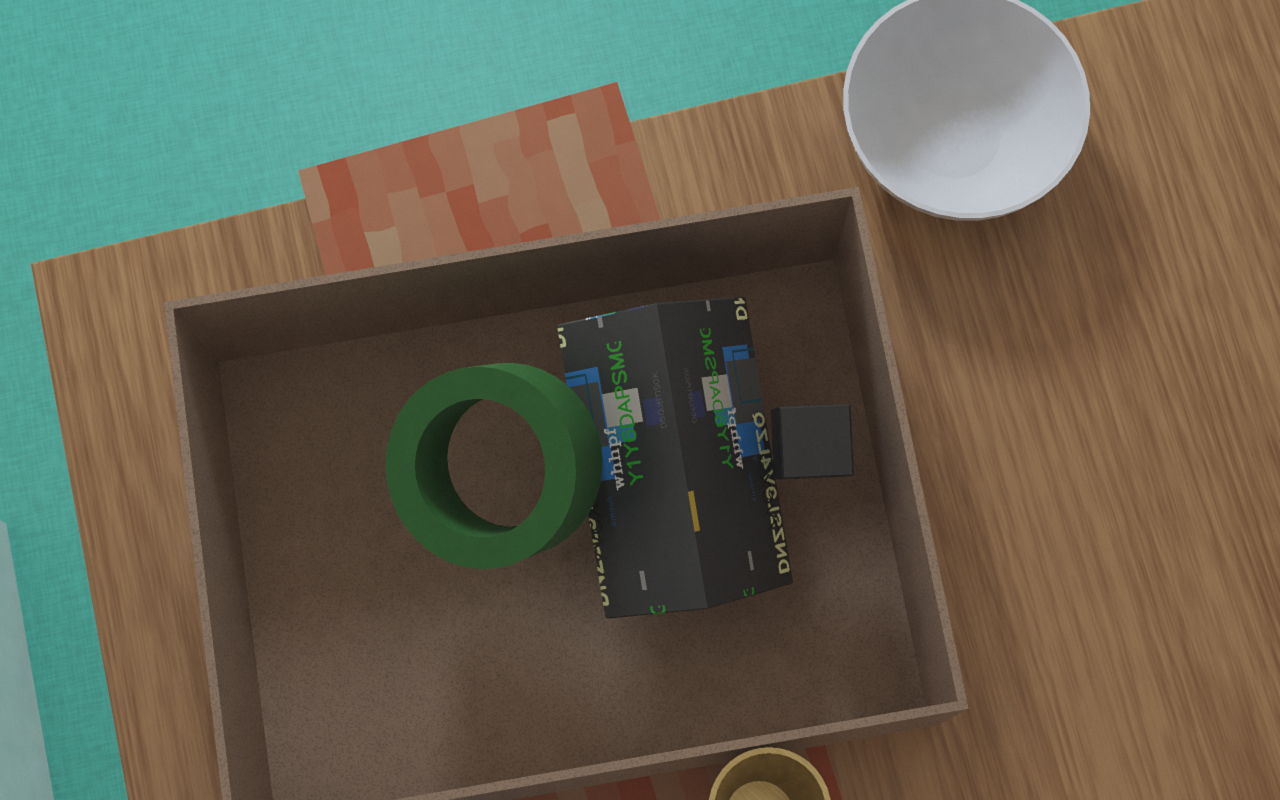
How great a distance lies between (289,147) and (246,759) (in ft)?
3.266

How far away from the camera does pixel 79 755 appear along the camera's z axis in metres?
1.819

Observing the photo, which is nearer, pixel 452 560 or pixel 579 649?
pixel 452 560

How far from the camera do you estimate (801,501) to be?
1.185 m

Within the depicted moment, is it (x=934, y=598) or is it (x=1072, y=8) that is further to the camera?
(x=1072, y=8)

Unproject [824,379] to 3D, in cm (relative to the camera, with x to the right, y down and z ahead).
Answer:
(11.4, -1.3, 120.3)

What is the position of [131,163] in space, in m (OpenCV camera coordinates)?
(-0.513, -0.239, 1.959)

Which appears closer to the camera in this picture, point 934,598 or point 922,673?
point 934,598

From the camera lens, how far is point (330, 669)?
1163mm

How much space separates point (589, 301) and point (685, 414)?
17.7 cm

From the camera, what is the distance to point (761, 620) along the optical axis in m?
1.168

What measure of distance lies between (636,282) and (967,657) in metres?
0.303

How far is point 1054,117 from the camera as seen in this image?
121.8 cm

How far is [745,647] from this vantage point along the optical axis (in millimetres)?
1164

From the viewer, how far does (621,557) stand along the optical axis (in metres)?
1.087

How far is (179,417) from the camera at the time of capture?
108.1 cm

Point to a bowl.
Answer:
(966, 106)

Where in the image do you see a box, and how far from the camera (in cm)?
(678, 457), 105.8 cm

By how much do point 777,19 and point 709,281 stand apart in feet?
2.754
